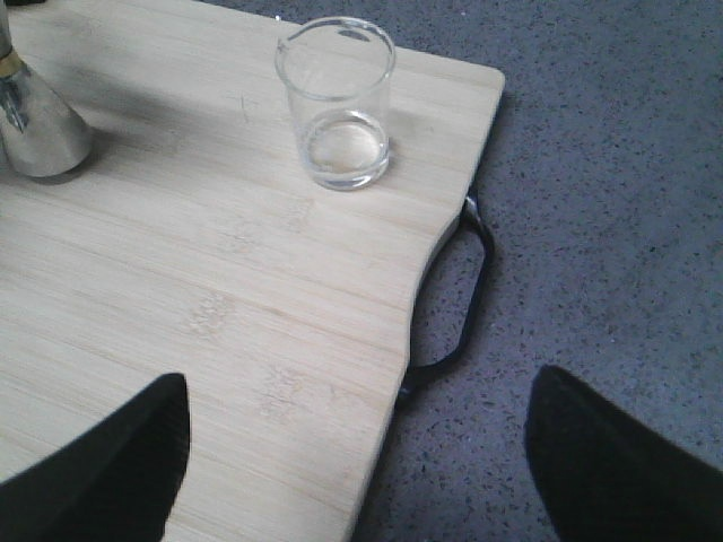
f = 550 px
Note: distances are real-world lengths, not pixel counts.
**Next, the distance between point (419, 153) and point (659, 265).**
12.5 centimeters

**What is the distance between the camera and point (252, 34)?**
32.6 centimeters

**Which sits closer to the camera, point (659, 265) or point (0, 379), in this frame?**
point (0, 379)

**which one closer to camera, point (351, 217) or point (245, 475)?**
point (245, 475)

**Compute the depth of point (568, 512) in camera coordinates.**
9.1 centimeters

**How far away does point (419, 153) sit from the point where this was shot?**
27.7 centimeters

